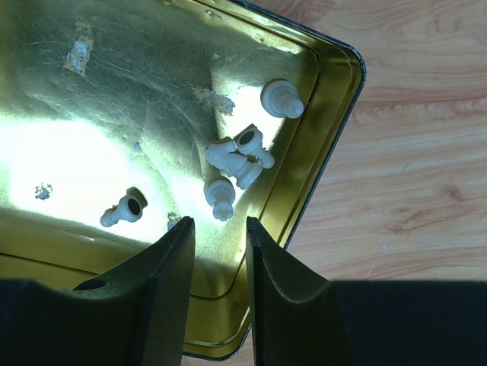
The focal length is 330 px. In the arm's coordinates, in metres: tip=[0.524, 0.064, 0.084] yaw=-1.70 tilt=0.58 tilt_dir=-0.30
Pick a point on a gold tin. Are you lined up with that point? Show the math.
Gold tin: pixel (80, 94)
Where the gripper would land: (214, 192)
Offset right in the image ≈ -0.069 m
Offset up in the image ≈ 0.056 m
Image right, in the arm's axes = (cos(yaw), sin(yaw)) = (cos(-1.70), sin(-1.70)) = (-0.129, -0.992)
Image up, in the arm's axes = (-sin(yaw), cos(yaw)) = (0.992, -0.129)
Move = offset right · image right + offset up · image up = -0.069 · (-0.129, -0.992) + 0.056 · (0.992, -0.129) = (0.064, 0.061) m
Goal = tip + move = (0.524, 0.064) + (0.064, 0.061) = (0.588, 0.125) m
Distance to move = √(0.064² + 0.061²) = 0.088 m
Lined up (within 0.02 m)? 0.088 ≥ 0.02, so no
